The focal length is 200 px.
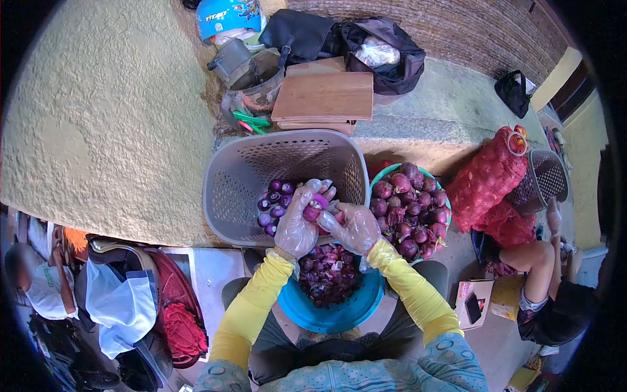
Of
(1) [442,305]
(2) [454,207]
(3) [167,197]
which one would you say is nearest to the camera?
(1) [442,305]

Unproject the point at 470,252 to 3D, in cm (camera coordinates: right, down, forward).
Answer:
(84.9, 28.8, 75.6)

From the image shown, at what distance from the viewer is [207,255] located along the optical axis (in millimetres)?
581

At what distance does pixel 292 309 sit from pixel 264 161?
1.831ft

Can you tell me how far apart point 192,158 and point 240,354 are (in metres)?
0.520

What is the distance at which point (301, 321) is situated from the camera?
634 millimetres

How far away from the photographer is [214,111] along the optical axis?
633 mm

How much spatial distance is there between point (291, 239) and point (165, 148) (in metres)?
0.379

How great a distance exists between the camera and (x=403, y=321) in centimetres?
35.4

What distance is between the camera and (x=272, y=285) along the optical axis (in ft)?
1.161

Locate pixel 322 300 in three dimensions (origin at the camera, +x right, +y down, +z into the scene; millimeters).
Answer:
(71, 439, 773)

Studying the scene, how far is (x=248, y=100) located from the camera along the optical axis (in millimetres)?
547

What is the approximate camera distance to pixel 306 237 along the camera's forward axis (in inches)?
14.98

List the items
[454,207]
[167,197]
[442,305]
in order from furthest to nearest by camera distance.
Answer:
[454,207] > [167,197] > [442,305]

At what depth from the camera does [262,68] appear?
0.578 metres

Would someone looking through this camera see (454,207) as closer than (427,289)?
No

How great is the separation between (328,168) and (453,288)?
2.748 feet

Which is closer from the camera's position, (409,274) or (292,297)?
(409,274)

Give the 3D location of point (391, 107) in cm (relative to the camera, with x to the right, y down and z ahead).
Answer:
(30.3, -31.4, 61.8)

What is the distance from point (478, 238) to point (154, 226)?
1345 millimetres

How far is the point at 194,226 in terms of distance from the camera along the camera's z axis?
1.749ft

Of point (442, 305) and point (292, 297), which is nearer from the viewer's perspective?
point (442, 305)

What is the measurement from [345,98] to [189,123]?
0.446m
